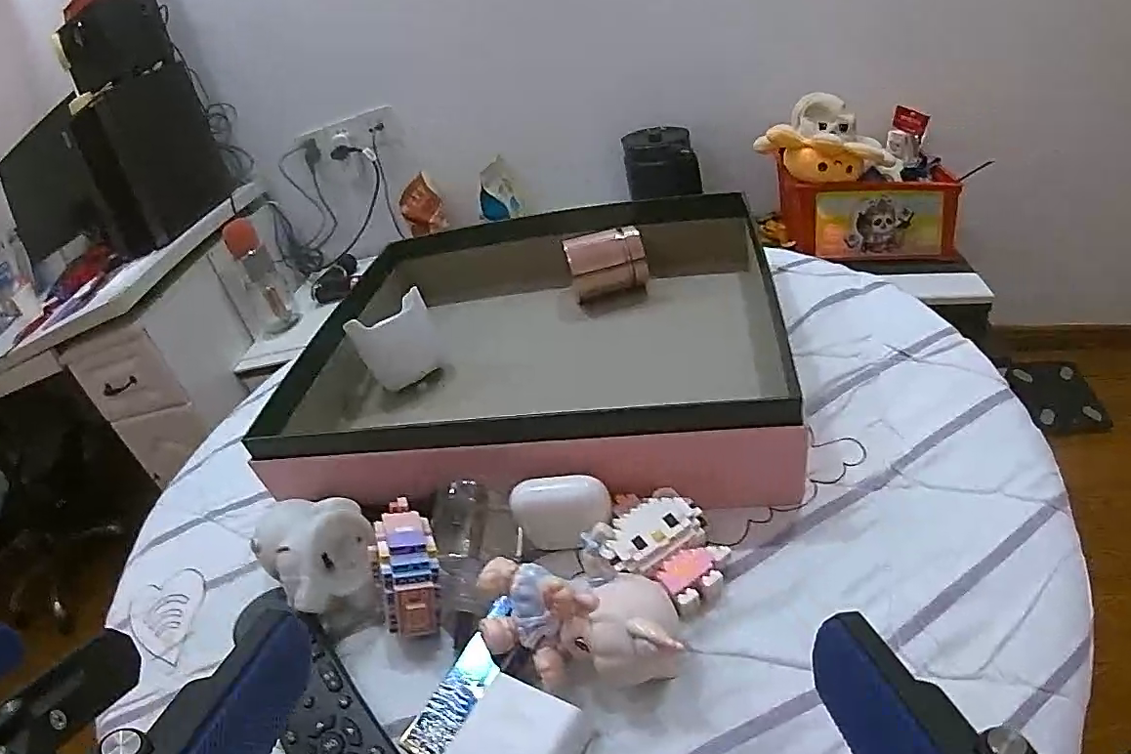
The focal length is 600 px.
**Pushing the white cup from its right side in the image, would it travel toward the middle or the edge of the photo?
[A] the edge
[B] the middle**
A

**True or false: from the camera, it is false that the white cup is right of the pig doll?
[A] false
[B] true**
B

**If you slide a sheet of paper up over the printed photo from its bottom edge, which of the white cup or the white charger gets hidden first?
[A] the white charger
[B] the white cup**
A

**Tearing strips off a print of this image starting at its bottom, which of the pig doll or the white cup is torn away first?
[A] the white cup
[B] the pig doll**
B

